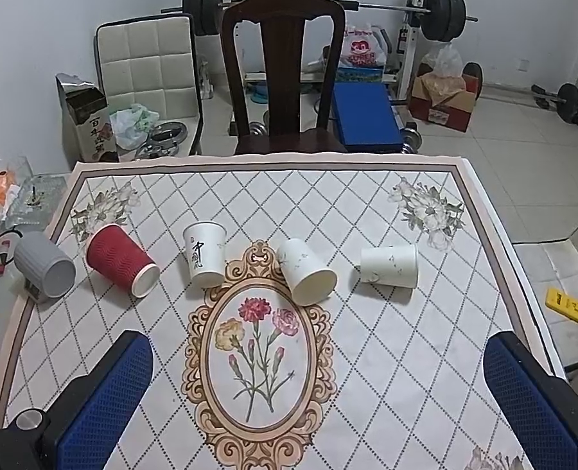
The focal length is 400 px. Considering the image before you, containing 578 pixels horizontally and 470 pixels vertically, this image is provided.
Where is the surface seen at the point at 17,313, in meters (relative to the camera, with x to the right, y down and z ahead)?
(-0.487, 0.142, 0.576)

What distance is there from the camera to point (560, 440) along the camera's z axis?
6.3 cm

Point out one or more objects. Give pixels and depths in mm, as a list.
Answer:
- worktop (386,395): 501 mm

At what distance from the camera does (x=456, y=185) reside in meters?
0.78

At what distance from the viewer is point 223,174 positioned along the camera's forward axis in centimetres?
80.3

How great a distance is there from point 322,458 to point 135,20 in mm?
1491

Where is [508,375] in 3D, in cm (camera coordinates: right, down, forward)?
(5.9, 3.9, 9.2)

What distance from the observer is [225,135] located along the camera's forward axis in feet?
6.83

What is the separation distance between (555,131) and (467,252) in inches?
92.97

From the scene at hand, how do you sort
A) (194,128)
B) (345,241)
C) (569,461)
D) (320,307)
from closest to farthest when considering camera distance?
(569,461), (320,307), (345,241), (194,128)

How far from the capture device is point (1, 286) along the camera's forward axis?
616 mm

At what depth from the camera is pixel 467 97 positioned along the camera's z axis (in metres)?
2.02

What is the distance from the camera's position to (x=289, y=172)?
80.3 cm

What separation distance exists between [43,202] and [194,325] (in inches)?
18.67

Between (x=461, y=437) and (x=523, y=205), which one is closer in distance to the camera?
(x=461, y=437)

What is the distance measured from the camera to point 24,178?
765 mm

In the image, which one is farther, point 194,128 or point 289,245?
point 194,128

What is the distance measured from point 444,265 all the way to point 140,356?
2.040 feet
